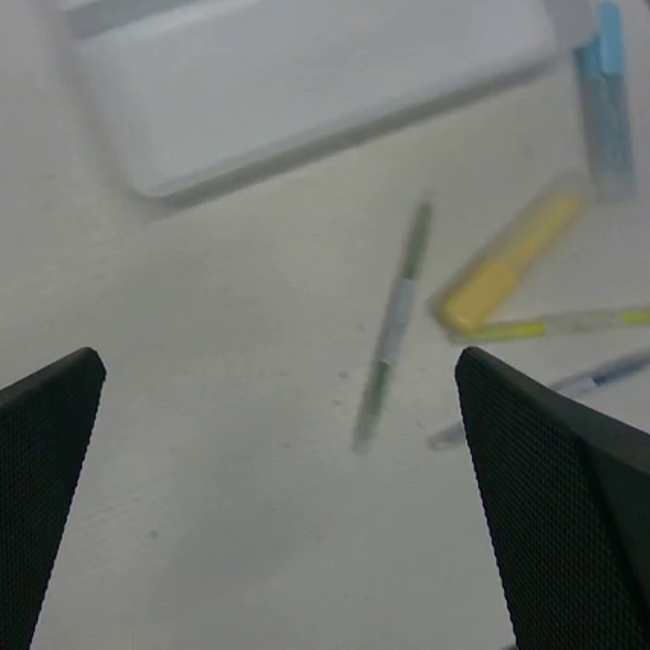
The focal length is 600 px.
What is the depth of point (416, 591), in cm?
33.9
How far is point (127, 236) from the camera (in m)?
0.318
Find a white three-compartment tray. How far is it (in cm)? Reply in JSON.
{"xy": [242, 41], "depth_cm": 32.4}
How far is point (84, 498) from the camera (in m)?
0.316
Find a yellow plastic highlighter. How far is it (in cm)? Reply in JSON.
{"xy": [466, 306], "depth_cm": 33.8}
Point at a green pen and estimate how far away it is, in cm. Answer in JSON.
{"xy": [402, 299], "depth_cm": 33.8}
